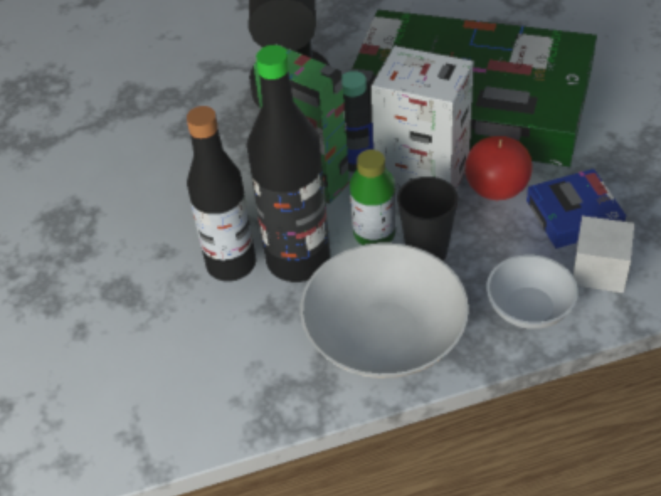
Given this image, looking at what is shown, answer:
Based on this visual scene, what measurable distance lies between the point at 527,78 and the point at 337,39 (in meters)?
0.296

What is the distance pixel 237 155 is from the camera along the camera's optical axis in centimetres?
136.5

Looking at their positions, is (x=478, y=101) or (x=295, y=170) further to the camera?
(x=478, y=101)

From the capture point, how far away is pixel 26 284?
1246 millimetres

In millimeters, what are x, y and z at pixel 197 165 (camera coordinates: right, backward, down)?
(-139, -1111, -86)

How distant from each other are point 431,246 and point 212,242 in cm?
24.1

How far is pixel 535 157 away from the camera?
1317 mm

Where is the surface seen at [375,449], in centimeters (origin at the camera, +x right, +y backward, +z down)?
(7.4, -179.2, 33.3)

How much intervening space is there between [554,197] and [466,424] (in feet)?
2.186

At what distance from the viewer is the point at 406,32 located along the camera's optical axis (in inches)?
55.66

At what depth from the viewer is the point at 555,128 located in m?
1.279

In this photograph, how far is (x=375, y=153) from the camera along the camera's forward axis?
3.873 feet

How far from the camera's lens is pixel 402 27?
142.1 cm

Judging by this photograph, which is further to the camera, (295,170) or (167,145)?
(167,145)

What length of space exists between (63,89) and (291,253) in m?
0.495

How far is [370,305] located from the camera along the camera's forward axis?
3.911 feet
